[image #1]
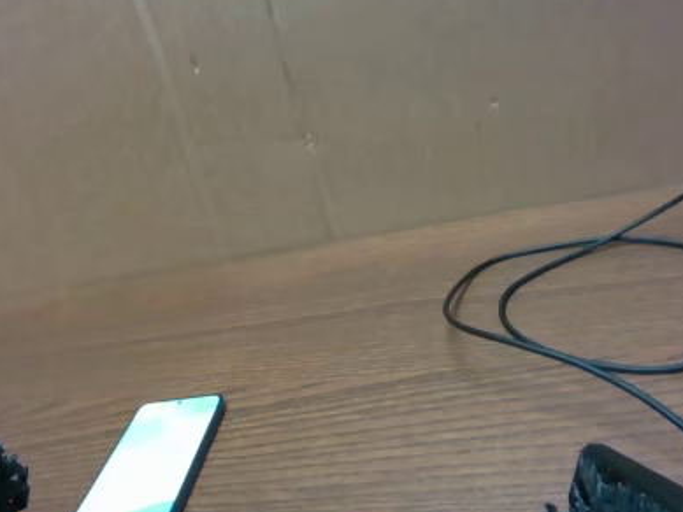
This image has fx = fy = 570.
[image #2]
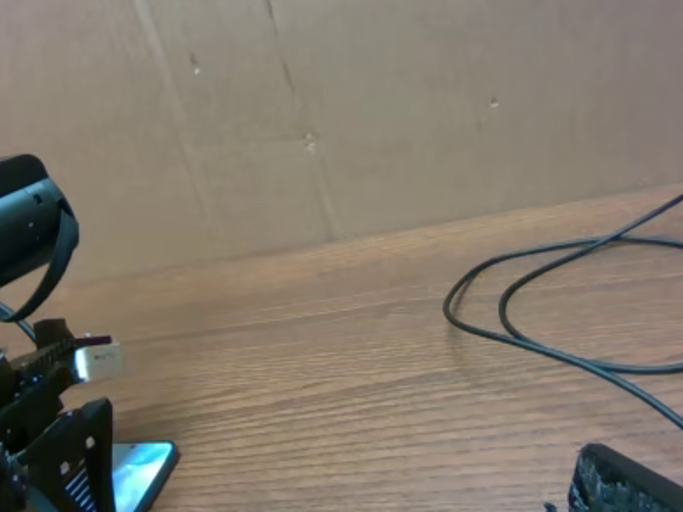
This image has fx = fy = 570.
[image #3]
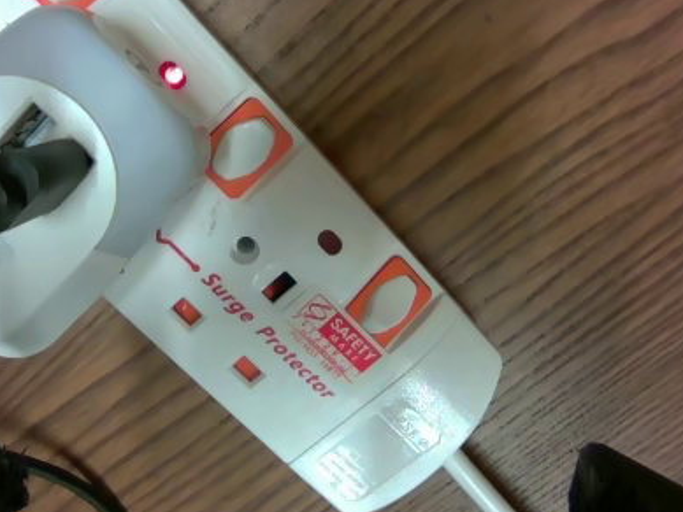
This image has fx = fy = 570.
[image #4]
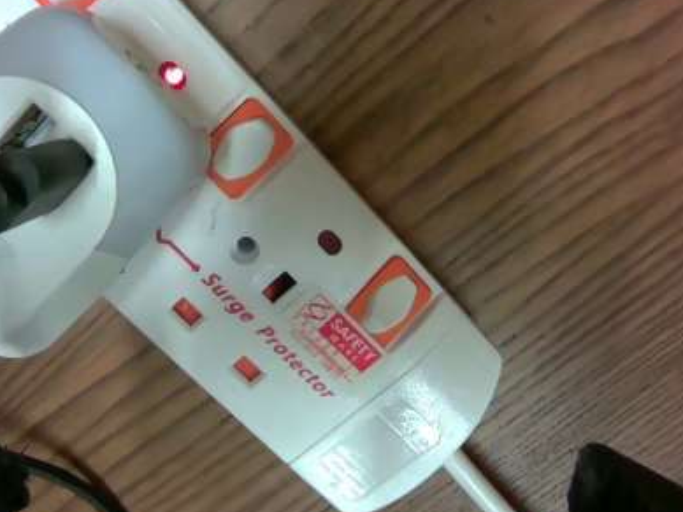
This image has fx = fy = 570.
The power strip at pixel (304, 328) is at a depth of 14.7 cm.
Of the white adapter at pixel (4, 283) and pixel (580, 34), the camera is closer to the white adapter at pixel (4, 283).
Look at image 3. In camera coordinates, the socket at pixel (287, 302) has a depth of 14.5 cm.
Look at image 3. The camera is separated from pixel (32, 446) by 17.9 cm.
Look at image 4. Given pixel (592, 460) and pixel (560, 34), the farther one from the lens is pixel (560, 34).
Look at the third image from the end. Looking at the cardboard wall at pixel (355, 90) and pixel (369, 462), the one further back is the cardboard wall at pixel (355, 90).
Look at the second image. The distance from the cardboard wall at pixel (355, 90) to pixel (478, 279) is 22.4 cm.
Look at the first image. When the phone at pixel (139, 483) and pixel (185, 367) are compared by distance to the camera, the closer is the phone at pixel (139, 483).
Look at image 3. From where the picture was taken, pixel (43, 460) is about 17.8 cm away.
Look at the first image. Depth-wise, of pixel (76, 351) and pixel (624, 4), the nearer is pixel (624, 4).
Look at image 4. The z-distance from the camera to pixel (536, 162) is 16.6 cm.
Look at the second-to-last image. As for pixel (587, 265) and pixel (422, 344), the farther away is pixel (587, 265).
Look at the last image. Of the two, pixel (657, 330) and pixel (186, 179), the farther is pixel (657, 330).
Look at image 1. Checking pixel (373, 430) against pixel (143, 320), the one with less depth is pixel (373, 430).
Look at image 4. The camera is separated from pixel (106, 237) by 10.3 cm.
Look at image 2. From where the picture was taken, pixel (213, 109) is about 59.9 cm away.
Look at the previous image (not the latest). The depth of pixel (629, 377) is 18.9 cm.
